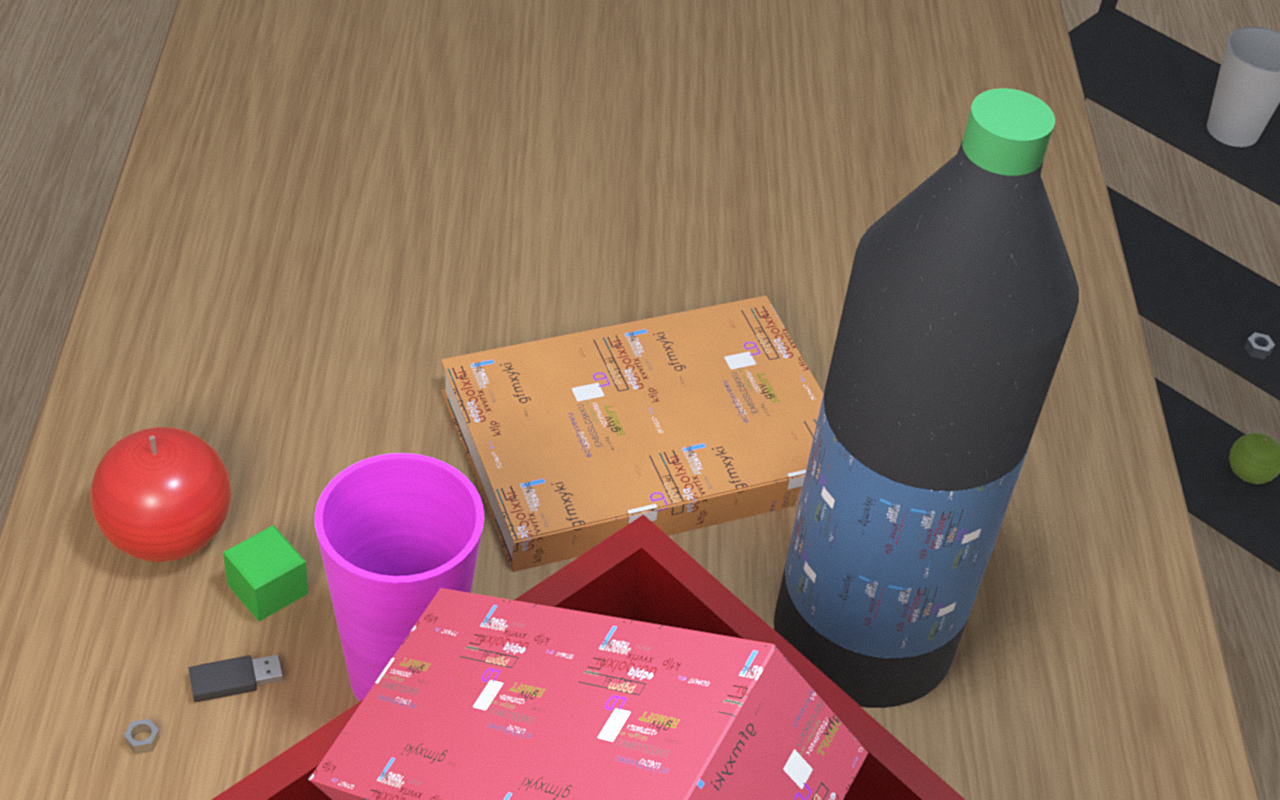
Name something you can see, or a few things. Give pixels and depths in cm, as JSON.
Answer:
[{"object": "USB stick", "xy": [233, 676], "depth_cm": 81.9}, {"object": "cup", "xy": [393, 538], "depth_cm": 80.6}]

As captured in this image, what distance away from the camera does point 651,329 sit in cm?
97.2

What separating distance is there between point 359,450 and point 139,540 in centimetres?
13.3

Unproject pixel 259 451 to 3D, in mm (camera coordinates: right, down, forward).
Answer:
(-193, 26, 921)

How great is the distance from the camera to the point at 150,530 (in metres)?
0.831

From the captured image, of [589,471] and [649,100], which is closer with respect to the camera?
[589,471]

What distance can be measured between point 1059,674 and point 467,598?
316 mm

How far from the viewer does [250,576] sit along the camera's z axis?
0.833m

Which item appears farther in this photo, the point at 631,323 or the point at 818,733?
the point at 631,323

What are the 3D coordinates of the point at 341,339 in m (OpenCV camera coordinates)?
(-0.161, -0.033, 0.981)

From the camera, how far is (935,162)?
112.9 centimetres

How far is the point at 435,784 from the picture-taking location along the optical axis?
636 mm

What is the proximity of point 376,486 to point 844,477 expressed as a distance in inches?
7.89

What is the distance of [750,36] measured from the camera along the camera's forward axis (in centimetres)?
120.5

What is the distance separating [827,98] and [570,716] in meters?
0.640

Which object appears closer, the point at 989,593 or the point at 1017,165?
the point at 1017,165

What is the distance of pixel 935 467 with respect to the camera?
722mm

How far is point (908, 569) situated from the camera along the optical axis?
76.9 cm
